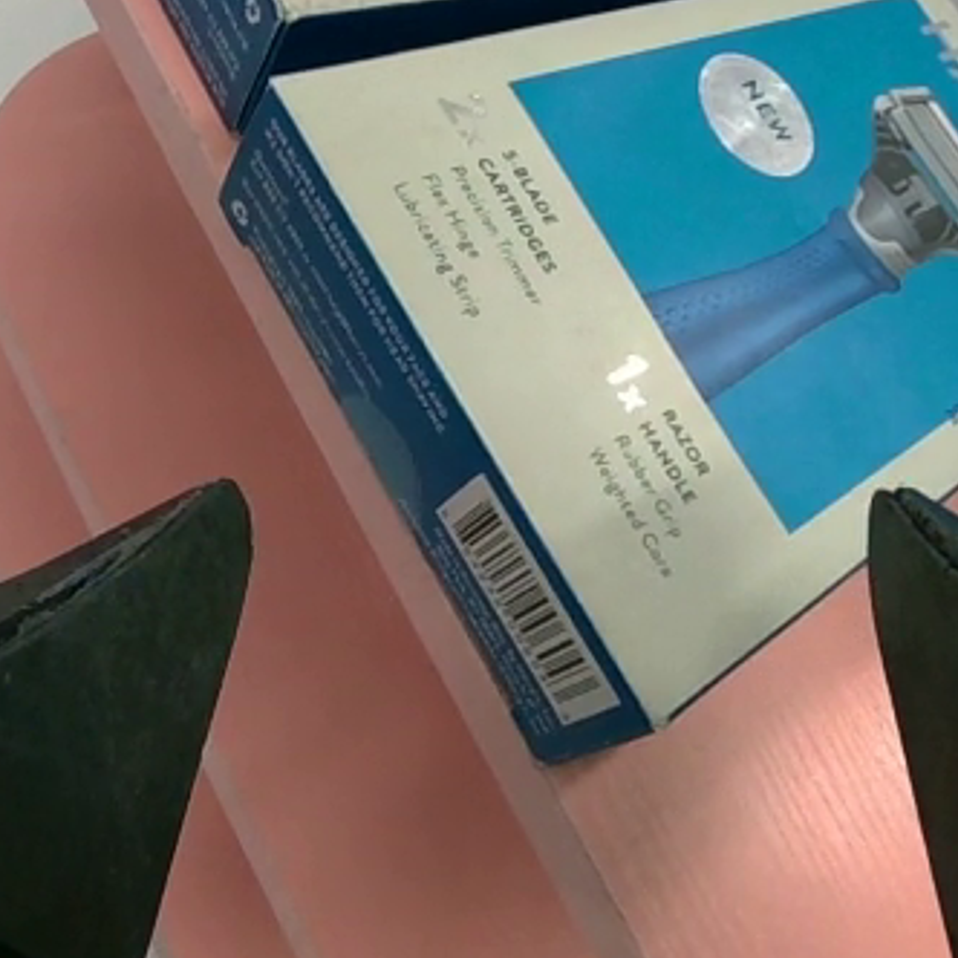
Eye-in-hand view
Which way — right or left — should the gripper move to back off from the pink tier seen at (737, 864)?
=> left
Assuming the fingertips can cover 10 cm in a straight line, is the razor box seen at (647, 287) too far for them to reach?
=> no
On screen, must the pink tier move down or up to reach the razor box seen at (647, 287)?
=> up
